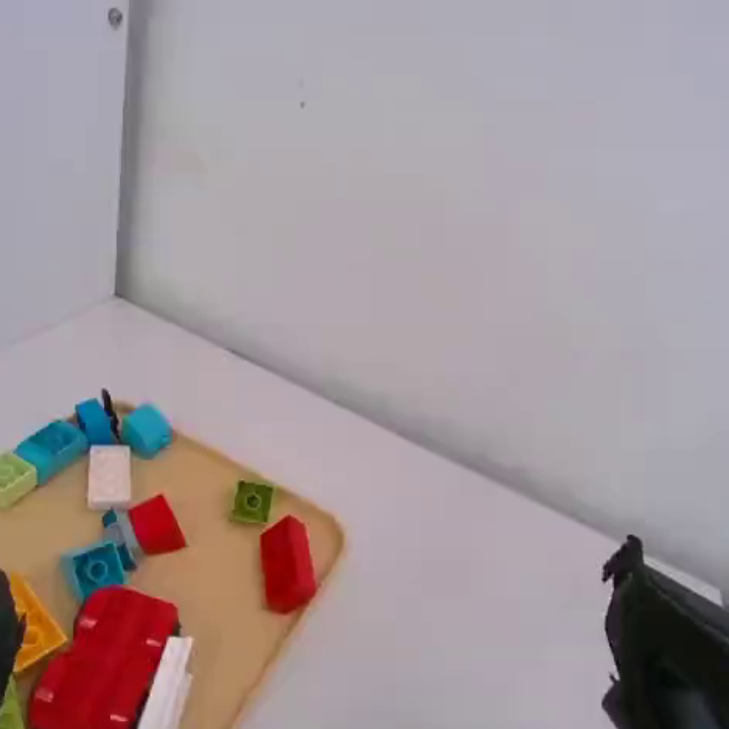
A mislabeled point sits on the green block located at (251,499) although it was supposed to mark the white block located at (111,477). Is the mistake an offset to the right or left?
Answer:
right
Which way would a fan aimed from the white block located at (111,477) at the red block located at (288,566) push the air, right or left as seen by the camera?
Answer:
right
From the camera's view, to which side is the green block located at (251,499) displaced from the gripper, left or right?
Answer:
left
